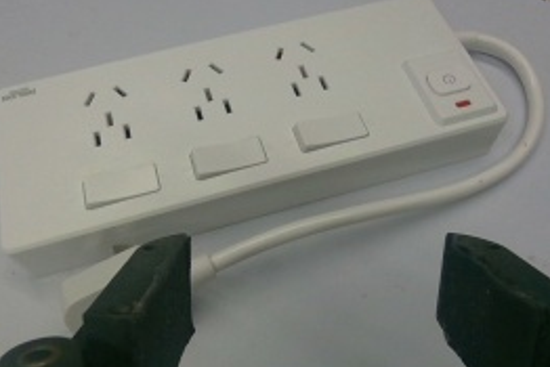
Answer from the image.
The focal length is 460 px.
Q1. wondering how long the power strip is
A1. 21.2 centimeters

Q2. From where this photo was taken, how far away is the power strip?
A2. 19.3 centimeters

